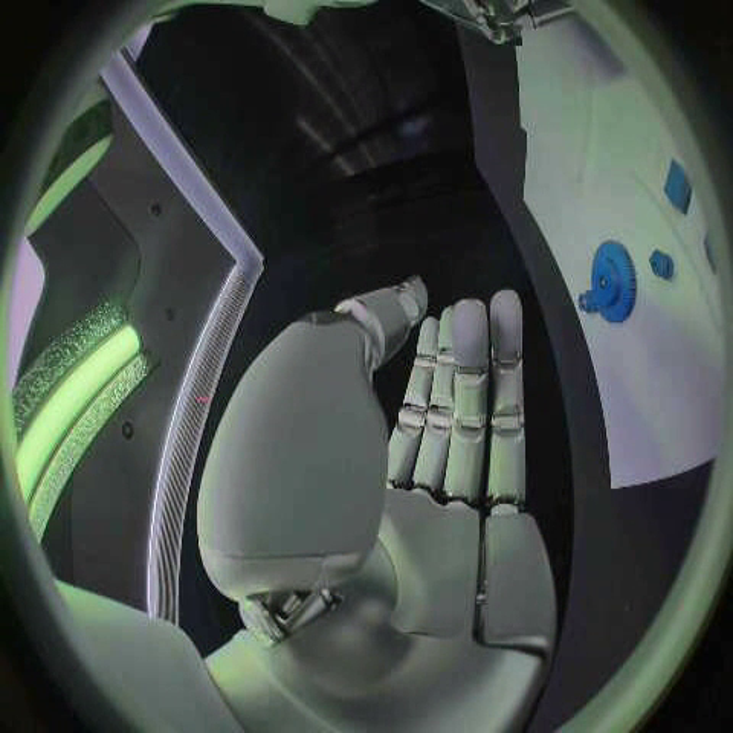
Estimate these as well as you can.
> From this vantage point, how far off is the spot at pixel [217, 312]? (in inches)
58.1
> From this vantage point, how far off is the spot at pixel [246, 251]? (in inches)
66.9
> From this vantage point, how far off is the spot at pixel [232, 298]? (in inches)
62.8
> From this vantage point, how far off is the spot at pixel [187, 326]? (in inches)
49.6
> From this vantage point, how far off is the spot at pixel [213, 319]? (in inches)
56.8
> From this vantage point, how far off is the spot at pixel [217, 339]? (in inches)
58.2
